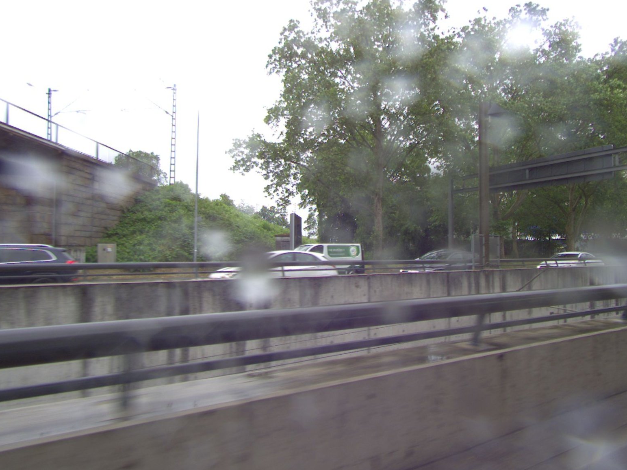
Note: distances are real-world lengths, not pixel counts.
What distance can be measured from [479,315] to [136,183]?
74.9 ft

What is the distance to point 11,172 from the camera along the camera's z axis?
715 inches

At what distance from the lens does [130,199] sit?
86.5 ft

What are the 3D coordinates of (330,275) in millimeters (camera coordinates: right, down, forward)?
(480, 1122, 11470)

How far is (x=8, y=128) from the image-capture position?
16.4 m

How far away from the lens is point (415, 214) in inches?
1932

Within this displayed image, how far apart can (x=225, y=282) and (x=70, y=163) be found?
15.5 meters

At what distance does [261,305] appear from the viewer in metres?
10.3

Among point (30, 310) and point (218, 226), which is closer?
point (30, 310)

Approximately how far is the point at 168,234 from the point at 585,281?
72.7 feet

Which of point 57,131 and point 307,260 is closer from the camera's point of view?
point 307,260

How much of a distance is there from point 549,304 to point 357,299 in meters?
10.4

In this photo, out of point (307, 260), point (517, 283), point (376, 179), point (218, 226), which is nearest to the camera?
point (307, 260)

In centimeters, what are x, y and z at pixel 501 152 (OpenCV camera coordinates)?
(2165, -914, 4651)

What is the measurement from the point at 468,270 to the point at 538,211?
38.5 m

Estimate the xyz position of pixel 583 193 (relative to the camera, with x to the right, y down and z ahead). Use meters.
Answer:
(29.03, -4.33, 43.55)

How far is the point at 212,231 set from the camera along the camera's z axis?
84.4 ft

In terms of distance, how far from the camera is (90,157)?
22.0m

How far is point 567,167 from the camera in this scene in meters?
25.8

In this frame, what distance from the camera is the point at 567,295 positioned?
1808 cm

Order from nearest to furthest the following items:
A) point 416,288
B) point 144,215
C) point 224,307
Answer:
point 224,307, point 416,288, point 144,215

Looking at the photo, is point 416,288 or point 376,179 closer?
point 416,288

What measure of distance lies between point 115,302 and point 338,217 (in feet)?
208
